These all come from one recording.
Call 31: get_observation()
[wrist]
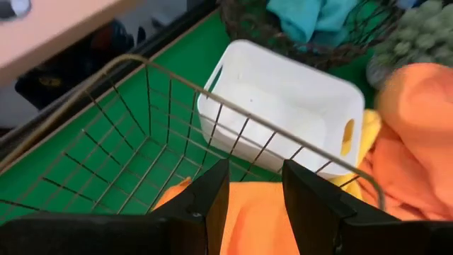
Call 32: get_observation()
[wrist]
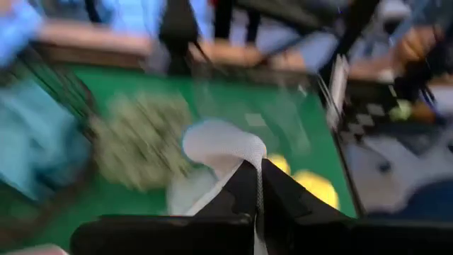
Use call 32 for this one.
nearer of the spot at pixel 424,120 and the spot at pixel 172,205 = spot at pixel 172,205
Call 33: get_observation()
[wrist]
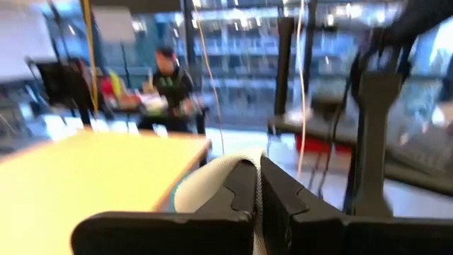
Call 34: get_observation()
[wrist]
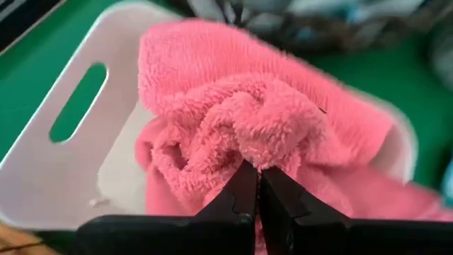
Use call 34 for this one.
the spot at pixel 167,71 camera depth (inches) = 4.6
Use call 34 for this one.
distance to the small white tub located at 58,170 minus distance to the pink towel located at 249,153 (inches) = 1.7
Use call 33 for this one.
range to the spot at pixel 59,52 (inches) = 130.9
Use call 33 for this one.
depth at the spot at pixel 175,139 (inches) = 41.7
